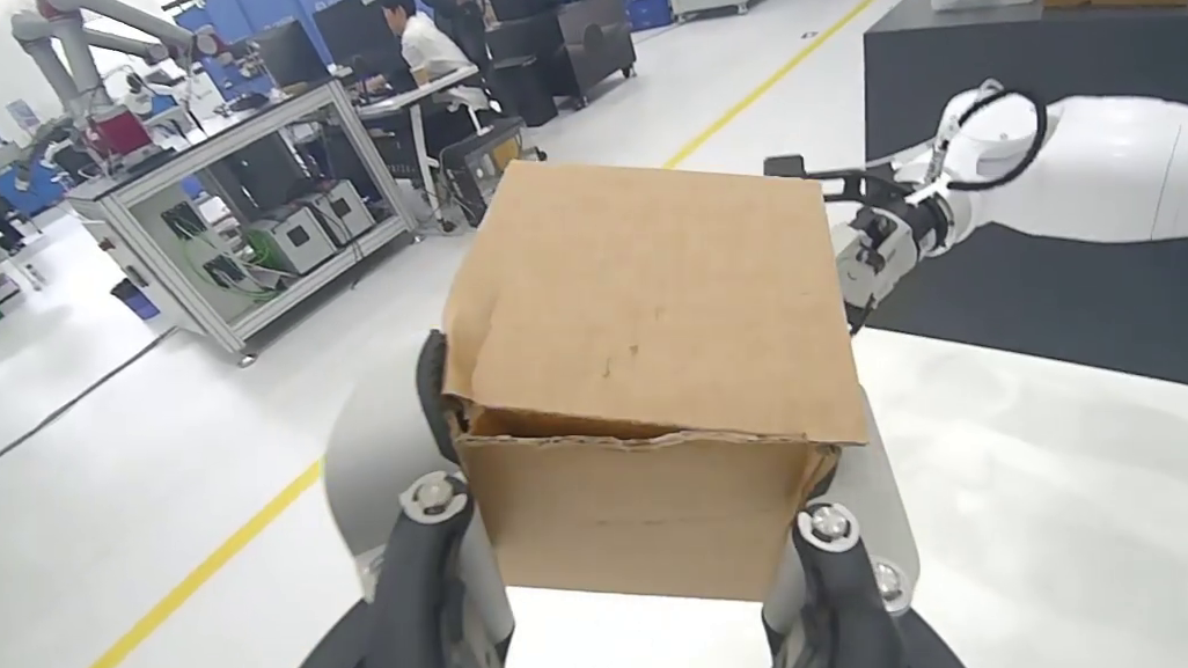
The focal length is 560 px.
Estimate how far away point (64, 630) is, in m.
1.721
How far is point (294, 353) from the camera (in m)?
2.670
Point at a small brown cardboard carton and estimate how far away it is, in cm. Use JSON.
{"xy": [654, 390], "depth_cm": 9.8}
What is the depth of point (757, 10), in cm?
535.4
